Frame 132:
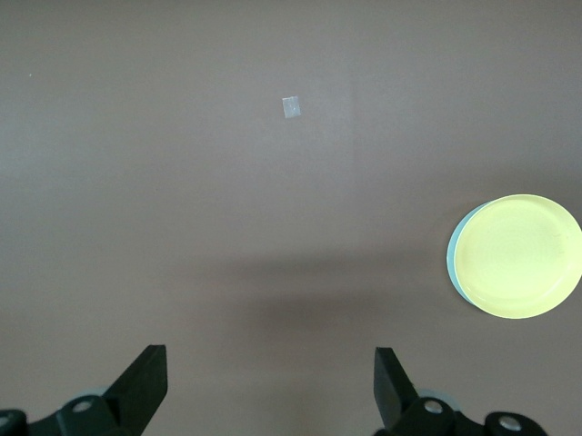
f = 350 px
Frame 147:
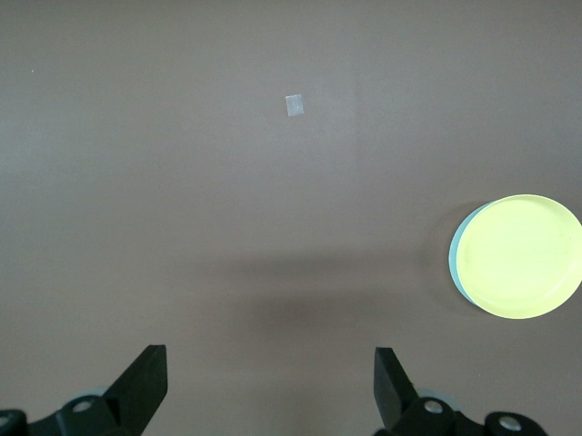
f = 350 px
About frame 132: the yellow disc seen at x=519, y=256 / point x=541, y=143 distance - 17.0 centimetres.
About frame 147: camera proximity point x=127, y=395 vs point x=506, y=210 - Point x=127, y=395.
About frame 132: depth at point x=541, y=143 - 51.6 centimetres.
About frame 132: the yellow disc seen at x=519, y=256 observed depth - 53.1 centimetres.
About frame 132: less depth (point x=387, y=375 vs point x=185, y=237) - Point x=387, y=375.
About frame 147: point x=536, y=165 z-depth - 52.1 centimetres.
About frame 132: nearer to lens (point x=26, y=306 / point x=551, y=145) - Point x=551, y=145.
